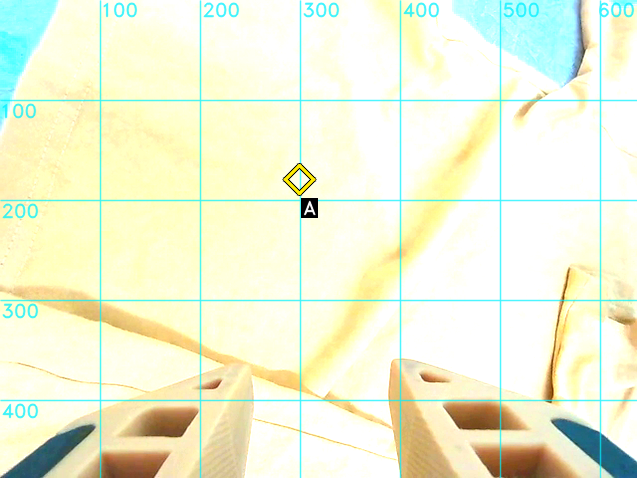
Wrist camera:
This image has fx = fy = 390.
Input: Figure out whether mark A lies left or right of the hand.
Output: left
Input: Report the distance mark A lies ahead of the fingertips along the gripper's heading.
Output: 13.3 cm
